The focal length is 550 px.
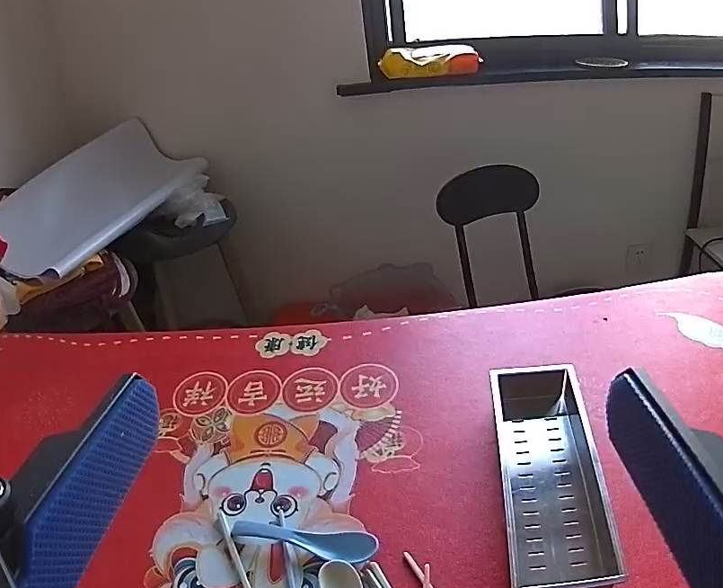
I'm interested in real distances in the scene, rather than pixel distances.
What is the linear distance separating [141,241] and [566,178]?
1116 mm

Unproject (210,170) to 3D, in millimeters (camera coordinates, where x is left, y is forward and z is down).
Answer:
(409, 1428, -325)

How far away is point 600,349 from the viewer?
68.2 cm

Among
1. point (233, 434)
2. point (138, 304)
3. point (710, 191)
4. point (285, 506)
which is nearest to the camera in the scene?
point (285, 506)

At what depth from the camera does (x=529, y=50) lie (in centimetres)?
137.1

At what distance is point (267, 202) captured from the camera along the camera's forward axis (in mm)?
1472

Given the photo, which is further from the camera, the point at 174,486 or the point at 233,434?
the point at 233,434

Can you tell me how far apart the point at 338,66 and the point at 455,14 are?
370 millimetres

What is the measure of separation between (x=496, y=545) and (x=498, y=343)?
311 millimetres

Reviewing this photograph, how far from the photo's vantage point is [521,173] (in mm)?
1181

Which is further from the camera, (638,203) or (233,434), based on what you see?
(638,203)

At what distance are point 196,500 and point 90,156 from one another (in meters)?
0.97

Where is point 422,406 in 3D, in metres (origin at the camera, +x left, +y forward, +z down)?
(-0.071, 0.646, 0.135)

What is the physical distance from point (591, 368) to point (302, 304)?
103.9cm

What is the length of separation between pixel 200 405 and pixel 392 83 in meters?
0.95

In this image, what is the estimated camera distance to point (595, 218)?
150.8cm

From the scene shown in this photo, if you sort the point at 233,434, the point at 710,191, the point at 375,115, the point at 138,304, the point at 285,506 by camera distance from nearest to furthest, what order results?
the point at 285,506 → the point at 233,434 → the point at 138,304 → the point at 375,115 → the point at 710,191

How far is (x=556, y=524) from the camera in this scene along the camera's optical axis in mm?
477

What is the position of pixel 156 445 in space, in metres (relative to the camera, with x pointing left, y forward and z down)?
(0.246, 0.622, 0.188)

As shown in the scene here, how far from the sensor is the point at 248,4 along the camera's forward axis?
3.988ft

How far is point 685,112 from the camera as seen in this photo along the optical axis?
1.33m

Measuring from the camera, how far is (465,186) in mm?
1172

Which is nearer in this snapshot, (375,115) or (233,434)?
(233,434)
